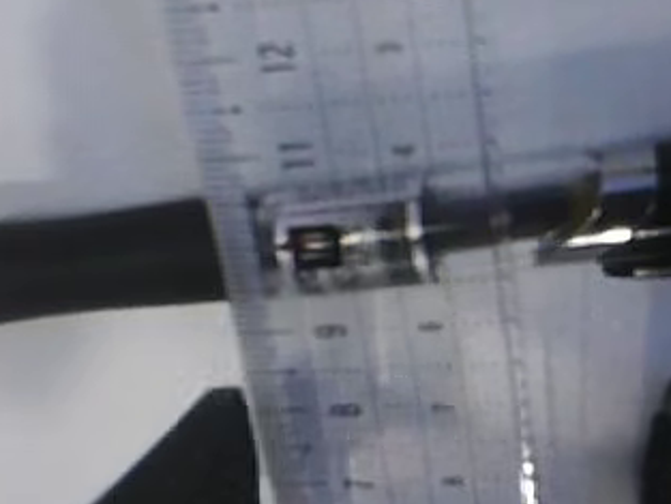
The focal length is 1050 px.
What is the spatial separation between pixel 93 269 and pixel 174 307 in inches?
0.51

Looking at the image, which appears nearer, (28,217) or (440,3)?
(440,3)

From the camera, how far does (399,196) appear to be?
0.342 feet

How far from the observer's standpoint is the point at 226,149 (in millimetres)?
105

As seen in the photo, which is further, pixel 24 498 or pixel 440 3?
pixel 24 498

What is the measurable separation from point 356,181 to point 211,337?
33 mm

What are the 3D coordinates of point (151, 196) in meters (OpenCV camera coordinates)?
(-0.021, -0.006, 0.122)

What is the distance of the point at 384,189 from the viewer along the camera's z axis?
10.4 centimetres

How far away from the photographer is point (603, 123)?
0.344ft

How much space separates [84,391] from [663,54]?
0.263 ft

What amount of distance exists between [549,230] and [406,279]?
0.016 meters

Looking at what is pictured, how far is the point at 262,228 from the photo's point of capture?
108mm

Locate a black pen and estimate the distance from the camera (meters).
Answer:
(474, 230), 0.105 meters

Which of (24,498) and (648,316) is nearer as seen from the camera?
(648,316)

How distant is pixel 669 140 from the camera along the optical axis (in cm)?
10.2

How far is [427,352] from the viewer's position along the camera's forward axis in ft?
0.370

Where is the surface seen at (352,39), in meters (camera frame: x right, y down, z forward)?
(0.002, -0.020, 0.097)

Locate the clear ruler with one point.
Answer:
(356, 213)

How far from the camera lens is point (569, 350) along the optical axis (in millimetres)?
117
